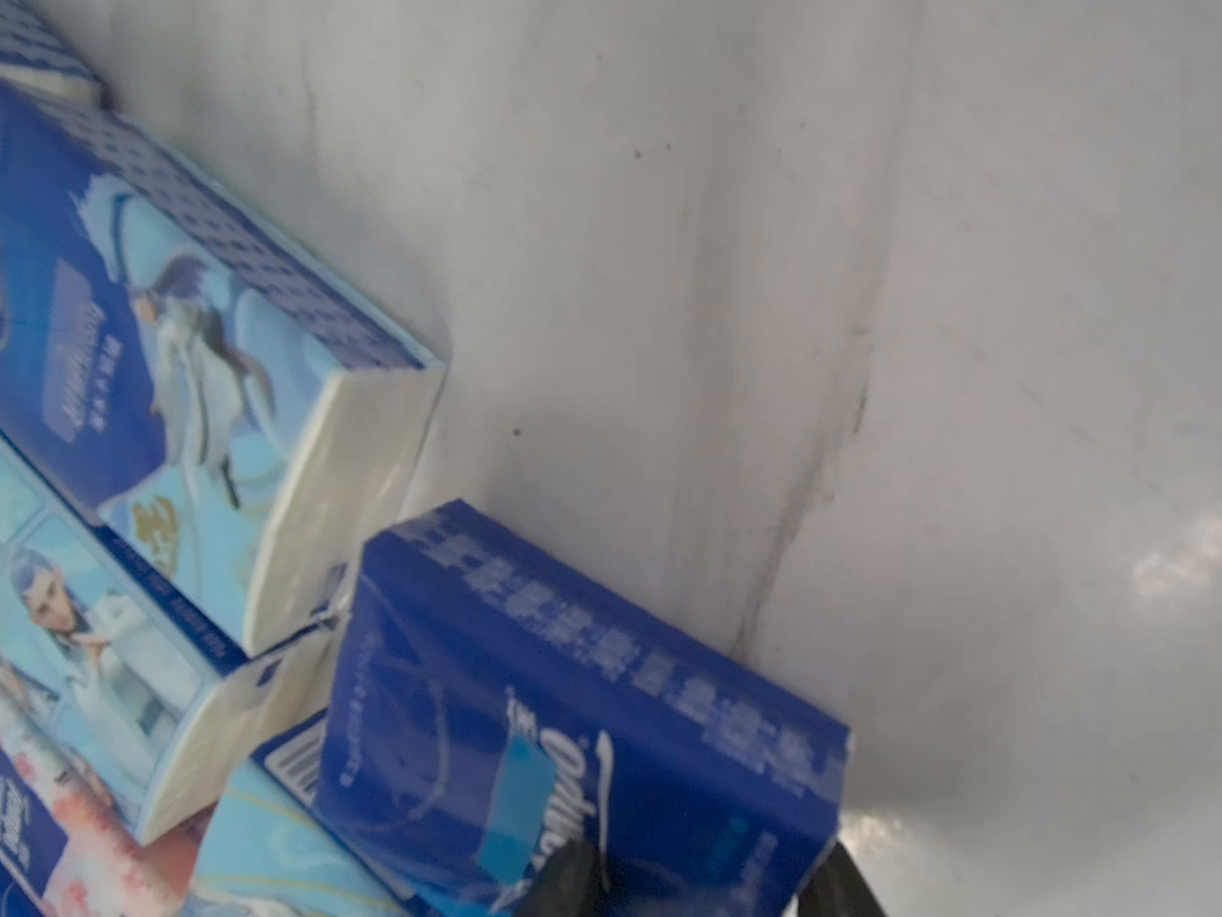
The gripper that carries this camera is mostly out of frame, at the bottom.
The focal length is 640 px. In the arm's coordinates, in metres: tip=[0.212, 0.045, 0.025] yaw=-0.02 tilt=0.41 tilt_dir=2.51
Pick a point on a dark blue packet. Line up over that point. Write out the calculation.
Dark blue packet: pixel (579, 730)
Going straight down, the gripper lands at: (699, 875)
Error right in the image: about -0.013 m
Error up in the image: about 0.026 m
Image right, in the arm's axes = (cos(yaw), sin(yaw)) = (cos(-0.02), sin(-0.02)) = (1.000, -0.020)
Image up, in the arm's axes = (-sin(yaw), cos(yaw)) = (0.020, 1.000)
Move = error right * image right + error up * image up = -0.013 * (1.000, -0.020) + 0.026 * (0.020, 1.000) = (-0.012, 0.026) m
Goal = tip + move = (0.212, 0.045) + (-0.012, 0.026) = (0.200, 0.071) m
Distance to move = sqrt((-0.012)^2 + 0.026^2) = 0.029 m
Already lined up (within 0.02 m)? 0.029 >= 0.02, so no
